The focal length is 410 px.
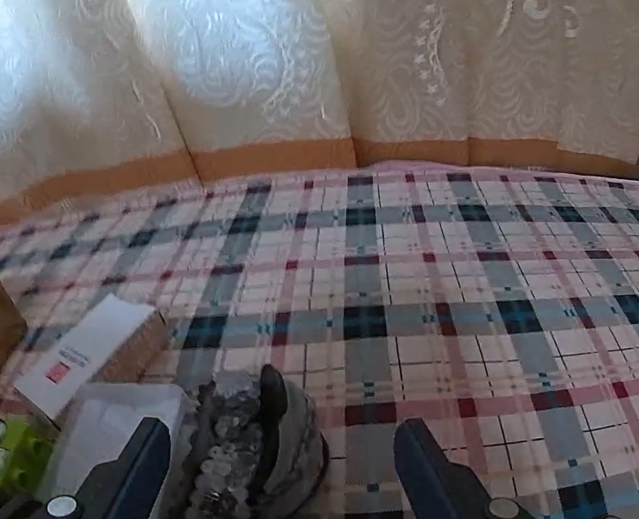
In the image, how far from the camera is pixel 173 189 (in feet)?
1.19

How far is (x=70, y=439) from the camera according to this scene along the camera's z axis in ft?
0.42

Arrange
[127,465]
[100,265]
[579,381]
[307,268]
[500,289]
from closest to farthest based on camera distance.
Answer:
[127,465]
[579,381]
[500,289]
[307,268]
[100,265]

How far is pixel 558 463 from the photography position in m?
0.13

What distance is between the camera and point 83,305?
0.786ft

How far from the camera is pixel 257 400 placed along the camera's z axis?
0.14 meters

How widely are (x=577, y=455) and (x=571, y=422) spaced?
16 millimetres

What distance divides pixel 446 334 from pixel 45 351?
0.760 ft

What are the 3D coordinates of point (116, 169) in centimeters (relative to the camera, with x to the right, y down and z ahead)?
(-19.3, -9.3, 35.7)

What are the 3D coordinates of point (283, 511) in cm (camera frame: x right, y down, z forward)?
(-1.0, 7.8, 11.1)

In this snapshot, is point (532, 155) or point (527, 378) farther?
point (532, 155)

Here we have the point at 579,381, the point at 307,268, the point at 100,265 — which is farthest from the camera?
the point at 100,265

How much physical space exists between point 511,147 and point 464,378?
0.26 metres

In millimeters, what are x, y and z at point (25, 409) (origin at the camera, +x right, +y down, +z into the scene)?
(-158, 76, 168)

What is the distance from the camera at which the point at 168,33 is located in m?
0.28

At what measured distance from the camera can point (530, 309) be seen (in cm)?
20.0

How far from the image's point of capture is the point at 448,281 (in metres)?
0.22

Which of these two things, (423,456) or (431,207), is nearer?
(423,456)

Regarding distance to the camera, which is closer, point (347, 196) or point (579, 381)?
point (579, 381)

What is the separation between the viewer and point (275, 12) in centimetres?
27.1

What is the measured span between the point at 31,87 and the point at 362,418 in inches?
16.86

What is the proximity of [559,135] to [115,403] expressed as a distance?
0.40m

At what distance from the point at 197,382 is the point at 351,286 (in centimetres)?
9.9
